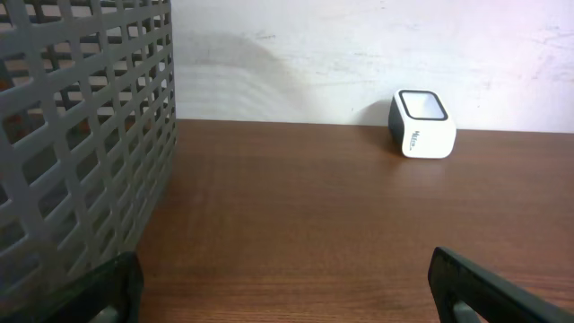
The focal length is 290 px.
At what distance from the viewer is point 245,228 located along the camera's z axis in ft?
1.177

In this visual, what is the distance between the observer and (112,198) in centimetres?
23.6

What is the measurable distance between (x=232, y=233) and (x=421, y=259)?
21.9cm

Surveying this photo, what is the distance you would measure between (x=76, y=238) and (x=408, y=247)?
32.4 cm

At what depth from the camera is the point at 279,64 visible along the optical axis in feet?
1.906

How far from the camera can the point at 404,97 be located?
54.6 cm

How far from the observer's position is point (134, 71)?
9.87 inches

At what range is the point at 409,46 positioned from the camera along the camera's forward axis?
559 mm

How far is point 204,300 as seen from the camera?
10.80 inches

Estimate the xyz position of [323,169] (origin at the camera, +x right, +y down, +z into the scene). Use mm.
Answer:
(58, 11, 483)

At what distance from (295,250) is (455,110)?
0.505 meters

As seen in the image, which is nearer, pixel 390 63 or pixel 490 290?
pixel 490 290

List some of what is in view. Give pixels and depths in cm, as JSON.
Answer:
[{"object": "scanner", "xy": [421, 123], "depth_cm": 49.6}]

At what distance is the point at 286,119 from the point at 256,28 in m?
0.194

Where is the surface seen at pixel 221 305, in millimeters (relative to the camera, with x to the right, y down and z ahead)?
(-63, 134, 270)

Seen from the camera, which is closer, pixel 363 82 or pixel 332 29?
pixel 332 29

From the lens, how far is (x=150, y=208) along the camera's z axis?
1.121 feet

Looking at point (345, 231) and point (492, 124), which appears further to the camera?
point (492, 124)
